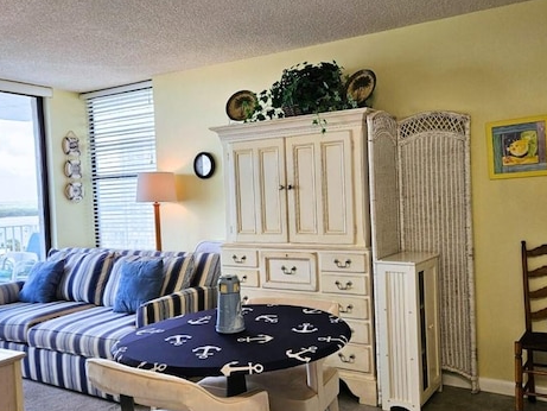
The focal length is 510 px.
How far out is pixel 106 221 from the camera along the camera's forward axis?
5300 mm

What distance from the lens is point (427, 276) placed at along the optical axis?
3.18m

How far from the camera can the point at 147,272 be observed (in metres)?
3.78

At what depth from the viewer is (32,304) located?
165 inches

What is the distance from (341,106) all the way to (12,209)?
11.2 feet

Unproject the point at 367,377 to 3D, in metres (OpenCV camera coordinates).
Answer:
(0.58, 1.07, 3.17)

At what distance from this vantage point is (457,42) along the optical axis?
3346 millimetres

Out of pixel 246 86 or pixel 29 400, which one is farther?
pixel 246 86

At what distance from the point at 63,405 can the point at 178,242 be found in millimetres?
1778

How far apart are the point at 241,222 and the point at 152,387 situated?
2.13m

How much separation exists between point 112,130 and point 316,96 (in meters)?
2.69

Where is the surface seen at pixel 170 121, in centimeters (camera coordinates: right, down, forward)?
(-95, -77, 466)

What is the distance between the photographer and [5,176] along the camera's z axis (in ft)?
15.8

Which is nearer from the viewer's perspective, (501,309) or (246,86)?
(501,309)

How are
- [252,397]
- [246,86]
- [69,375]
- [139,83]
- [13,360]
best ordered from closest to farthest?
[252,397] → [13,360] → [69,375] → [246,86] → [139,83]

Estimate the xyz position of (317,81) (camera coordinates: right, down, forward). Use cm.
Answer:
(28, -81, 333)

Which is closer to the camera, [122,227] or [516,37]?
[516,37]

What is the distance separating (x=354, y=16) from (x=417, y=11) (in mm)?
383

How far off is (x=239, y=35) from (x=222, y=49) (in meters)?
0.38

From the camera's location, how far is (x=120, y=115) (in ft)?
16.9

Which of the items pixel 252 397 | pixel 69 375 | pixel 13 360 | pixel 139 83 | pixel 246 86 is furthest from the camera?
pixel 139 83

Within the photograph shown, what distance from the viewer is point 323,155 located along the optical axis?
10.7ft

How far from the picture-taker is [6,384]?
2878 mm
